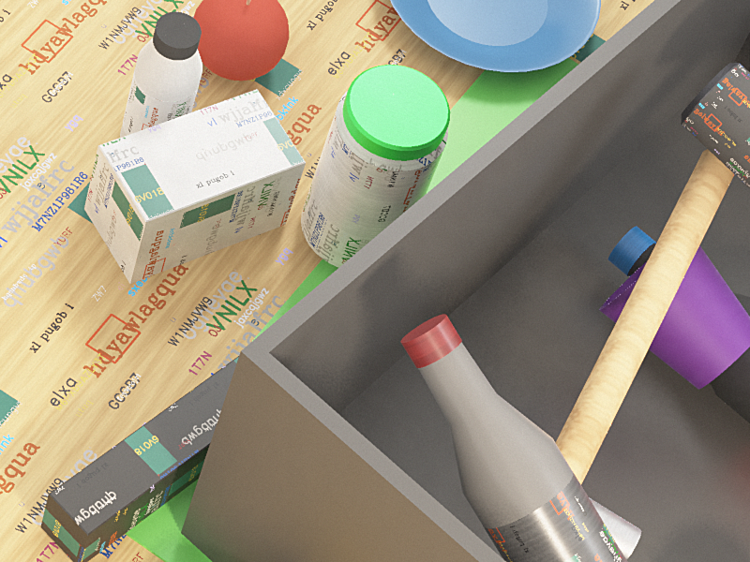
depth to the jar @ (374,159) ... 1.70 m
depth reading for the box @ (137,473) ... 1.63 m
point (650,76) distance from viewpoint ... 1.79 m
